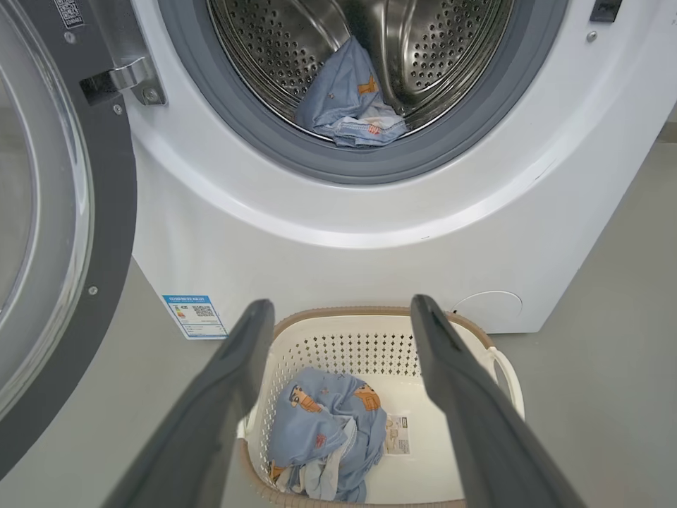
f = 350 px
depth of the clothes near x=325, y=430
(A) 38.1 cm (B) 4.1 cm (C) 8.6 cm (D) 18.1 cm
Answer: (A) 38.1 cm
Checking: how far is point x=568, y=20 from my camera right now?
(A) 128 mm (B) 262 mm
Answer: (B) 262 mm
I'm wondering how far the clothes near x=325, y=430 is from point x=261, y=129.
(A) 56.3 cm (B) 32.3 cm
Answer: (B) 32.3 cm
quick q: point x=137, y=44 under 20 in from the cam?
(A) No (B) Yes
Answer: (B) Yes
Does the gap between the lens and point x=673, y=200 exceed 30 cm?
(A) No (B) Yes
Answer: (B) Yes
